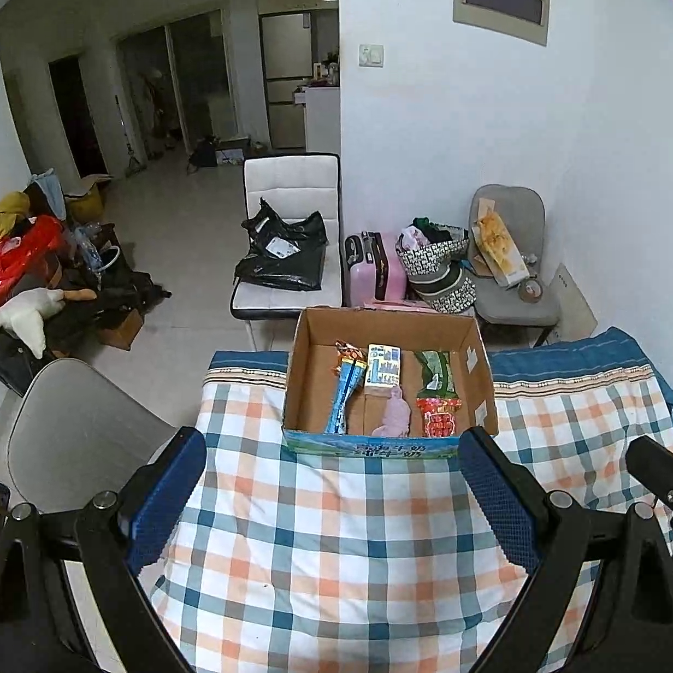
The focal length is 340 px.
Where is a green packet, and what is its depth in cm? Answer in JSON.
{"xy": [438, 383], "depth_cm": 56.8}
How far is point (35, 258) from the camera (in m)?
1.192
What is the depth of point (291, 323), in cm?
170.2
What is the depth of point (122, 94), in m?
2.815
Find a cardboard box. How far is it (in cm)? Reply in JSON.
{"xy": [311, 388], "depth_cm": 62.2}
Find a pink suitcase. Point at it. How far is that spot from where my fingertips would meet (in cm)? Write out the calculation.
Where the fingertips would meet: pixel (320, 420), depth ≈ 13.1 cm
Pink suitcase: pixel (377, 275), depth ≈ 124.7 cm
Ahead = object depth - fingertip depth = 124.7 - 13.1 = 111.6 cm
Right of the fingertips ≈ 21.4 cm
Down from the fingertips ≈ -25.0 cm
Distance = √(ahead² + right² + down²) = √(111.6² + 21.4² + (-25.0)²) = 116.4 cm
